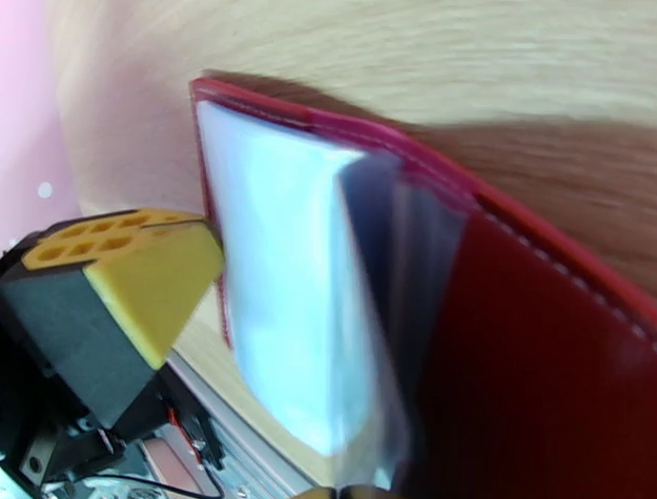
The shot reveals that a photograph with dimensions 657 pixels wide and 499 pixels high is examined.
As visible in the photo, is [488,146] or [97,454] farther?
[97,454]

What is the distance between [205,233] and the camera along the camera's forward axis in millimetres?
126

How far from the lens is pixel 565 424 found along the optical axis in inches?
2.28

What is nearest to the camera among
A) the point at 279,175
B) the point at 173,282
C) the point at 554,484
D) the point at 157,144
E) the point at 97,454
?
the point at 554,484

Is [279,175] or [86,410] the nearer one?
[279,175]

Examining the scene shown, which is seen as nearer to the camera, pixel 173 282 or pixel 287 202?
pixel 287 202

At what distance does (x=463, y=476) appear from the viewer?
78 millimetres

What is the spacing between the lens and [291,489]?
21.2cm

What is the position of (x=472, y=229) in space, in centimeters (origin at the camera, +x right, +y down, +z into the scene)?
(2.2, -0.3, 6.4)

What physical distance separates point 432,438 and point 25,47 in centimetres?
64.1

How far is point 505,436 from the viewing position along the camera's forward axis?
0.222 ft

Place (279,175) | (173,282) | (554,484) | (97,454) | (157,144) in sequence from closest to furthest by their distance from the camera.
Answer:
(554,484)
(279,175)
(173,282)
(157,144)
(97,454)

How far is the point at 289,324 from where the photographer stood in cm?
11.3

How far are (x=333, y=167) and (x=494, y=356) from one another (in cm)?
4.5

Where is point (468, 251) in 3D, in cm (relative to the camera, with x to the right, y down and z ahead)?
(2.1, 0.0, 6.6)

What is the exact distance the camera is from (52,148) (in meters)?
0.512

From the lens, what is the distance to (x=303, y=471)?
0.605 ft

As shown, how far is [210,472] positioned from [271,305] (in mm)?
365

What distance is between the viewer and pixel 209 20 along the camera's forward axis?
4.28 inches

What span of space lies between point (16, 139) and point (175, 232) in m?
0.550

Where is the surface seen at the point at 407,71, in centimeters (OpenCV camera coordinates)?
(1.3, -2.9, 6.8)

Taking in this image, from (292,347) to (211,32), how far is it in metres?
0.091

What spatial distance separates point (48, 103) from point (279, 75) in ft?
1.848
